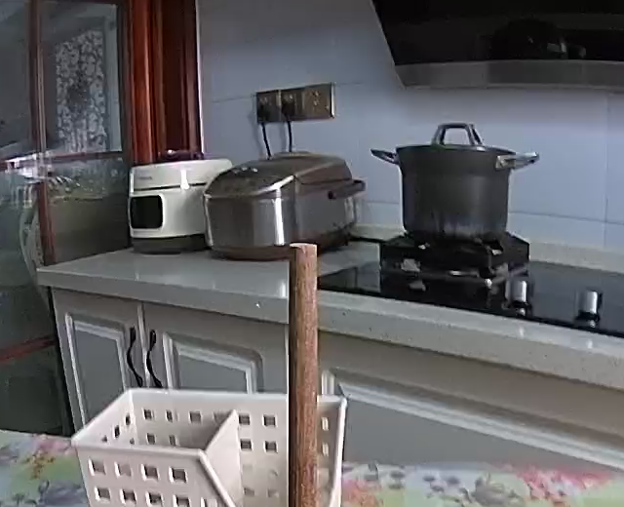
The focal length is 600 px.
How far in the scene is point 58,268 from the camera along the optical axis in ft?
4.528

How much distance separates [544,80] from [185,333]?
84.6 cm

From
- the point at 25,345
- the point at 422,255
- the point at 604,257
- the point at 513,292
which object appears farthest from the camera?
the point at 25,345

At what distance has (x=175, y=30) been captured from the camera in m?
1.747

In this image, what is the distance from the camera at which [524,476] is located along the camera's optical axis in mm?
530

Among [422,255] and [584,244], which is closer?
[422,255]

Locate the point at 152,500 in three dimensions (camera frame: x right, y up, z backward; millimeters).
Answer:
(-90, -136, -309)

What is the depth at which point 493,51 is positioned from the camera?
43.89 inches

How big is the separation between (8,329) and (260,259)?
0.776 m

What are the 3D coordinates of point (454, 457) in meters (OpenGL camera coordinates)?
(0.198, -0.273, -0.774)

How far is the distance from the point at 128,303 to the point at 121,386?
0.209 meters

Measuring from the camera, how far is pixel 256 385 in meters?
0.994

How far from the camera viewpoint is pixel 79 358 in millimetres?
1352

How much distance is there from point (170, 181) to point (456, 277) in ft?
2.422

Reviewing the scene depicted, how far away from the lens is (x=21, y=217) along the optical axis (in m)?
1.502

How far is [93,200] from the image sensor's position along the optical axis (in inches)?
66.60

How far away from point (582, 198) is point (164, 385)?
93.6 cm

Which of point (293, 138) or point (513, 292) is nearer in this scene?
point (513, 292)

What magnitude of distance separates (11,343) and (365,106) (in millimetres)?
1111

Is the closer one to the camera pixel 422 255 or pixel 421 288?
pixel 421 288

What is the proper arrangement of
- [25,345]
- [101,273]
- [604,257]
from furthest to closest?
[25,345], [101,273], [604,257]

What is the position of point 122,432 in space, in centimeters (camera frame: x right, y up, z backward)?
(-12.4, -11.3, -36.5)

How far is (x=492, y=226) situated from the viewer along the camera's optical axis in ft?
3.224
